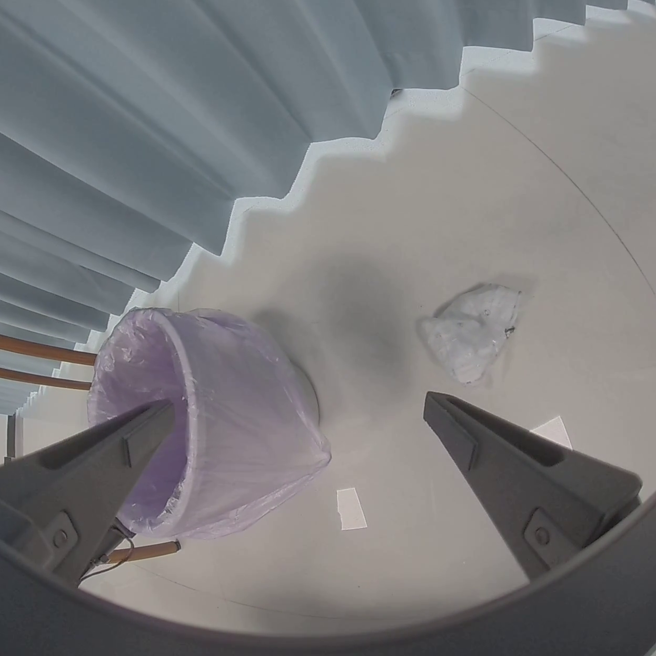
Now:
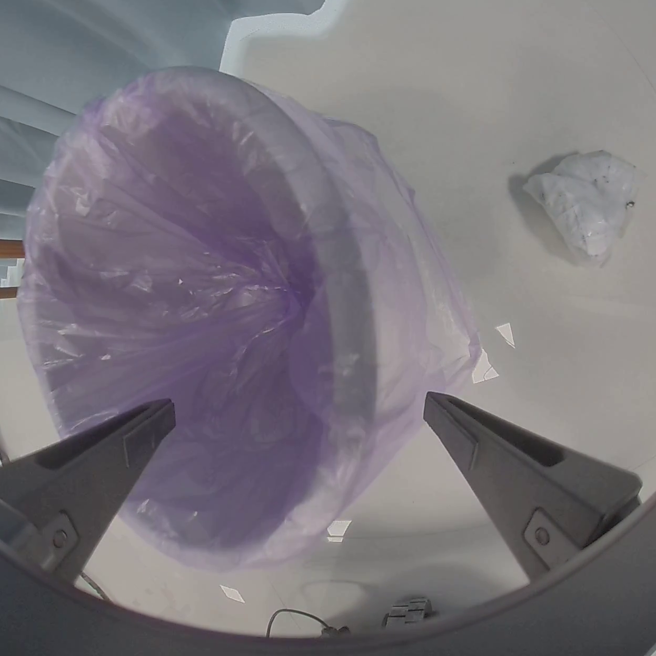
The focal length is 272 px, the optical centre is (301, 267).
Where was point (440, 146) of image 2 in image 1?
[365, 299]
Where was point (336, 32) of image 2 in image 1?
[300, 211]
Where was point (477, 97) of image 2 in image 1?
[393, 255]
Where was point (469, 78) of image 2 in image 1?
[389, 240]
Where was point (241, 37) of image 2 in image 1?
[242, 211]
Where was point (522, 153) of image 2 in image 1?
[427, 297]
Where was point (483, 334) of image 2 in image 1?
[396, 445]
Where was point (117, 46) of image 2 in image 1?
[156, 220]
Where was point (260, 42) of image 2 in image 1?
[254, 216]
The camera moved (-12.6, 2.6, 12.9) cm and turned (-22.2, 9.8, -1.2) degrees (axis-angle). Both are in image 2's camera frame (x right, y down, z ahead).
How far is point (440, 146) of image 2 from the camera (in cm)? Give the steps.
Same point in image 1: (365, 299)
Lens distortion: too large to triangulate
Estimated depth ≈ 26.4 cm
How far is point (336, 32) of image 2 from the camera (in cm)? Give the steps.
Same point in image 1: (300, 211)
Lens distortion: too large to triangulate
Estimated depth ≈ 29.8 cm
